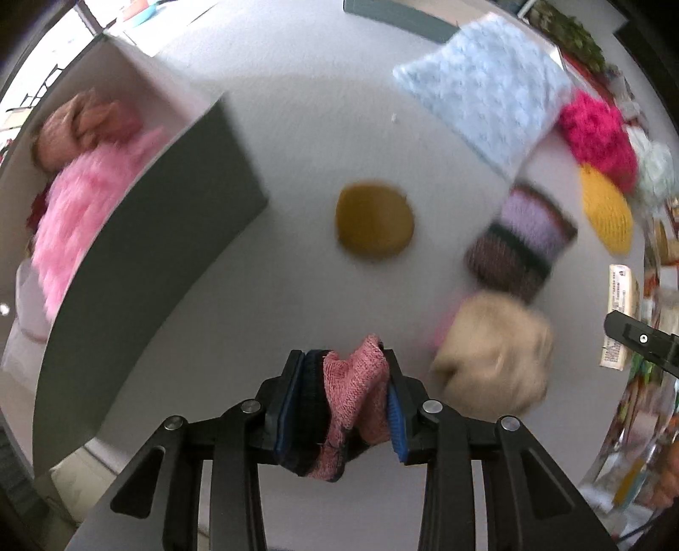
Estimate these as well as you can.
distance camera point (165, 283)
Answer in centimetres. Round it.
The camera is 11 centimetres from point (165, 283).

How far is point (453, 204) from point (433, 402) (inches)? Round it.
Approximately 5 inches.

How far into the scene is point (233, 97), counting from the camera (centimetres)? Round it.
Somewhere near 14 centimetres.

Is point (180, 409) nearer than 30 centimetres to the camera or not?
Yes.

